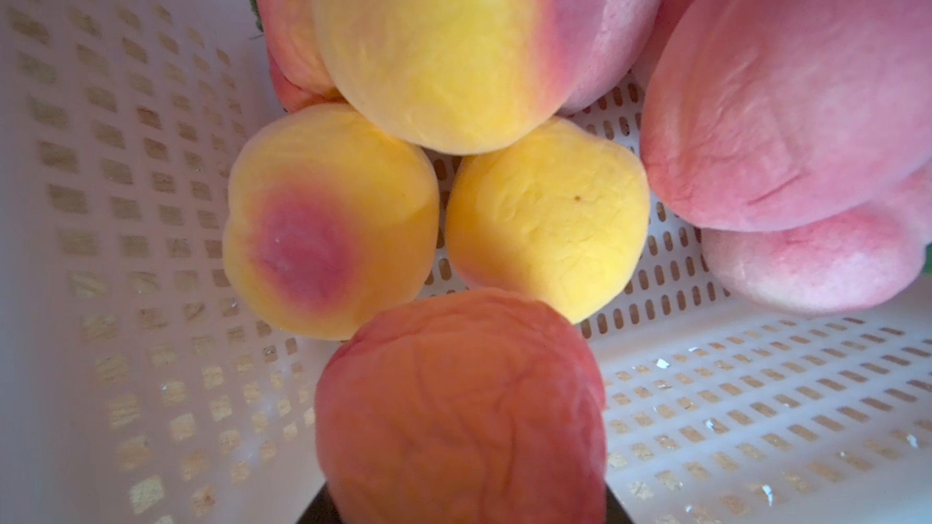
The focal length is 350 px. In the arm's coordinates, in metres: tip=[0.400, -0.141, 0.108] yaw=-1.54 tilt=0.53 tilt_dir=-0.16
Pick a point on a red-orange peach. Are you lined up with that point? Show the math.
Red-orange peach: pixel (461, 440)
Spot straight below the gripper: (452, 481)
Error right in the image ≈ -0.001 m
Error up in the image ≈ 0.021 m
Image right, in the arm's axes = (cos(yaw), sin(yaw)) = (cos(-1.54), sin(-1.54)) = (0.031, -1.000)
Image up, in the arm's axes = (-sin(yaw), cos(yaw)) = (1.000, 0.031)
Move = error right × image right + error up × image up = -0.001 × (0.031, -1.000) + 0.021 × (1.000, 0.031) = (0.021, 0.002) m
Goal = tip + move = (0.400, -0.141) + (0.021, 0.002) = (0.421, -0.139) m
Length of the move = √(0.021² + 0.002²) = 0.021 m
Lined up (within 0.02 m)? 0.021 ≥ 0.02, so no
